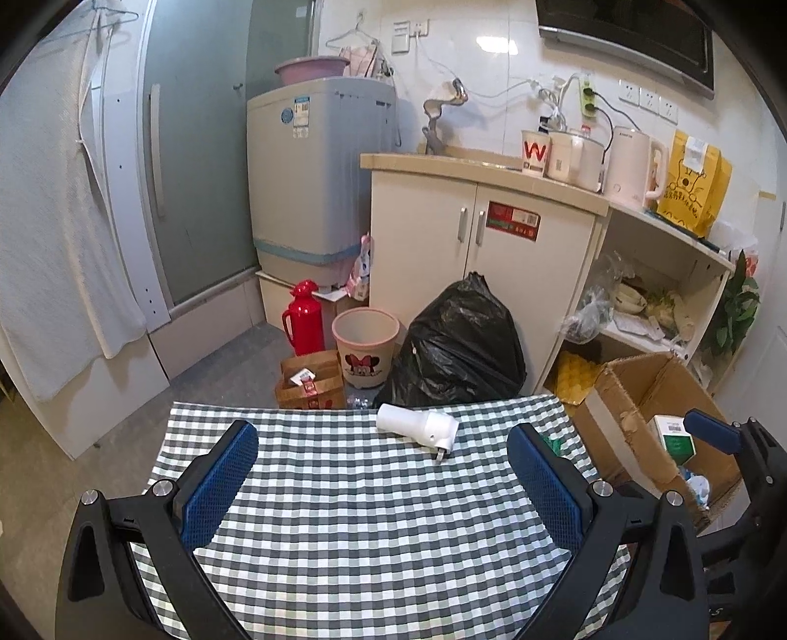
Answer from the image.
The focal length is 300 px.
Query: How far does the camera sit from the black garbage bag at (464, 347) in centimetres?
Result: Roughly 83.4 centimeters.
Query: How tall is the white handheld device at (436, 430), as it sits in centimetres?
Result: Roughly 3.9 centimeters.
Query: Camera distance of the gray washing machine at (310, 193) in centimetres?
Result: Roughly 91.1 centimeters.
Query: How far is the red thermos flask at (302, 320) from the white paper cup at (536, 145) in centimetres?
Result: Roughly 92.2 centimeters.
